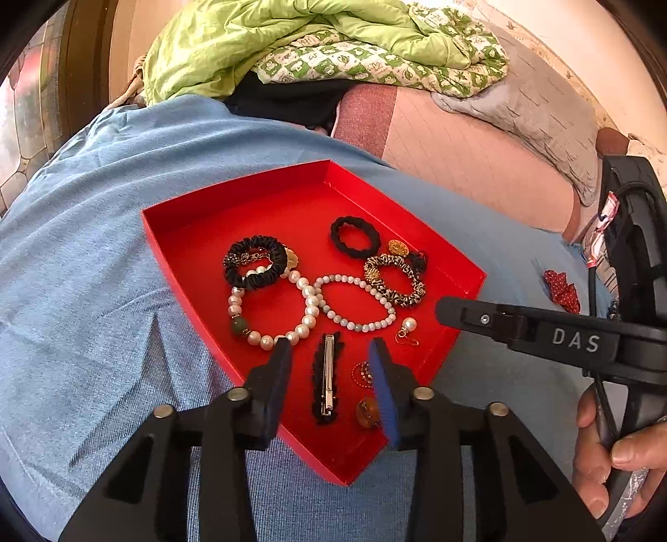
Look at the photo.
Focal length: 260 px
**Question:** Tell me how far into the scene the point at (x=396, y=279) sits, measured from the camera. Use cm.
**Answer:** Estimated at 23.6cm.

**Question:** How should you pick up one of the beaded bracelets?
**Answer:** Gently, without pulling the string

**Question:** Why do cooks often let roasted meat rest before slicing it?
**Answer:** Resting helps the meat keep more of its juices when it is cut.

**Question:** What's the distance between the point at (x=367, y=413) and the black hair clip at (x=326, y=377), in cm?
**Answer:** They're about 3.4cm apart.

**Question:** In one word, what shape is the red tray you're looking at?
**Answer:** Hexagon

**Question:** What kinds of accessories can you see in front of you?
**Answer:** Bracelets, hair ties, a hair clip, an earring

